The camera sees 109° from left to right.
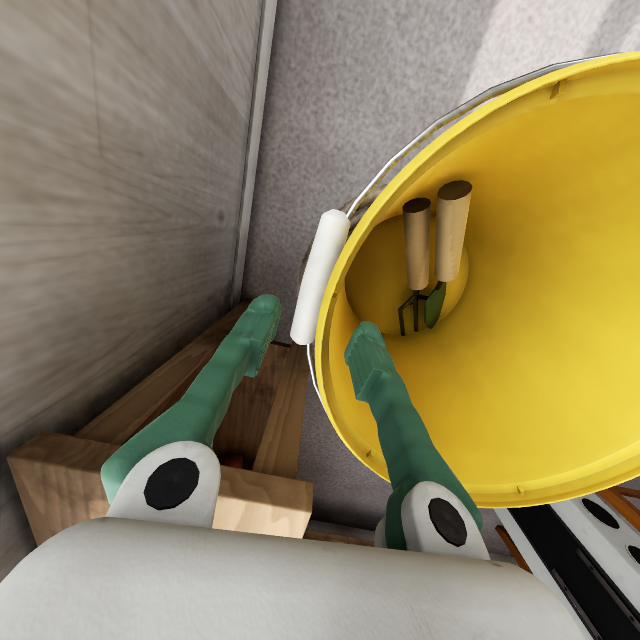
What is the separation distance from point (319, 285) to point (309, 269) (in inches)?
0.46

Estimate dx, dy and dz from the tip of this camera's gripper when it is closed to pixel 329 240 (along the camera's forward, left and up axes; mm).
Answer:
(-5, -9, 53)

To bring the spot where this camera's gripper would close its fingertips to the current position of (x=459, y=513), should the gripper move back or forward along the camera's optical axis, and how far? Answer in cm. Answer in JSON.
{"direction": "back", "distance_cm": 7.8}

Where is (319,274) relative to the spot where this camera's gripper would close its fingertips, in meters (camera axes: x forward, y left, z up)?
(0.001, -0.003, 0.034)

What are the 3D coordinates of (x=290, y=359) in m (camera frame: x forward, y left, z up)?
(0.522, 0.068, -0.092)

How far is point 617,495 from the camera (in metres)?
0.79

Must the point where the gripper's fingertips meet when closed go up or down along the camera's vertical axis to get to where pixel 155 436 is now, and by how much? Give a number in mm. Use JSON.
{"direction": "down", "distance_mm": 21}

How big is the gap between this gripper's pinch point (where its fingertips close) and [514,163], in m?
0.20

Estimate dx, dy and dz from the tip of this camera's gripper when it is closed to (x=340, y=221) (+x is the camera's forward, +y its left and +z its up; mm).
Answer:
(-8, -15, 62)

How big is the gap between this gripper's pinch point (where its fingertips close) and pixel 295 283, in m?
0.70

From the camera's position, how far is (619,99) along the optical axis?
0.10m

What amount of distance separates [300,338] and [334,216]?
79 mm

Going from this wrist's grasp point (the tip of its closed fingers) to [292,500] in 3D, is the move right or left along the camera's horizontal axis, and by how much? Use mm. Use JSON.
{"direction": "left", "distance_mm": 26}

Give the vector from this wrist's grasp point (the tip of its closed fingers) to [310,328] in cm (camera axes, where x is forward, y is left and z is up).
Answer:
(1.5, 0.3, 0.1)

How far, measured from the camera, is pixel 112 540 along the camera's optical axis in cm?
3.0

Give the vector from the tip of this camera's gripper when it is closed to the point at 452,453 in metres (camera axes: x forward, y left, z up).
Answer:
(0.082, -0.131, -0.122)

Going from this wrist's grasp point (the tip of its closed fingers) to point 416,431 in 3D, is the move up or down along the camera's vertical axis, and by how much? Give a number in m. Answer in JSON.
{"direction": "down", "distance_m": 0.033}

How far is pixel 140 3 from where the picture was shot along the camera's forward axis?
0.26 meters

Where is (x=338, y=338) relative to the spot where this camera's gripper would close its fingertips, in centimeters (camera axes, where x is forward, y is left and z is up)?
(8.6, -2.1, -1.2)
